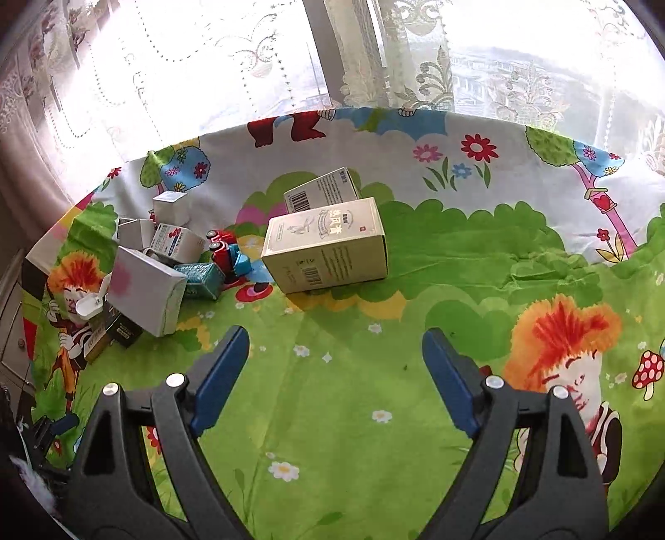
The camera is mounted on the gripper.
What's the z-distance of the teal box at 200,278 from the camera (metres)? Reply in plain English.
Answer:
The depth is 0.230 m.
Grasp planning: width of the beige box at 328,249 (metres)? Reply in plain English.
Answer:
Approximately 0.067 m.
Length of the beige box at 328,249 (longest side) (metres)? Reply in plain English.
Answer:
I'd put the beige box at 328,249 at 0.096 m.
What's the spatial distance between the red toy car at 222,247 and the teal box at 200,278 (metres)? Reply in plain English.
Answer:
That's roughly 0.042 m.
